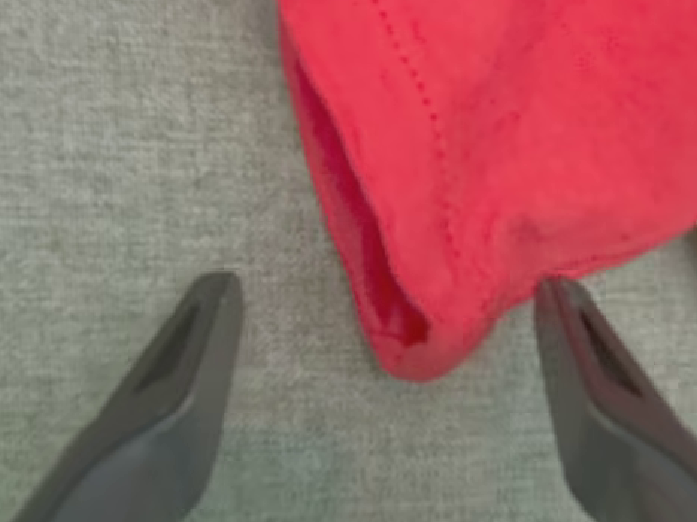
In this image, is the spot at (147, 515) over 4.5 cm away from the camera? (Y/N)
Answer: Y.
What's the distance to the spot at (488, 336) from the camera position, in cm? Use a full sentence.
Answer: Seen from the camera, the spot at (488, 336) lies at a depth of 11.0 cm.
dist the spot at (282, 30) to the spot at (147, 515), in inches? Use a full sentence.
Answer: As the crow flies, the spot at (282, 30) to the spot at (147, 515) is 2.4 in.
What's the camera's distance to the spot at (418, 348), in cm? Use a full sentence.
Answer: The spot at (418, 348) appears at a camera distance of 10.0 cm.
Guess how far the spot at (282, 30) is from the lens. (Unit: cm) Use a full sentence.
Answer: The spot at (282, 30) is at a depth of 9.4 cm.
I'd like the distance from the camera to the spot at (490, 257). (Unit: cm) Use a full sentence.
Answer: The distance from the camera to the spot at (490, 257) is 9.9 cm.
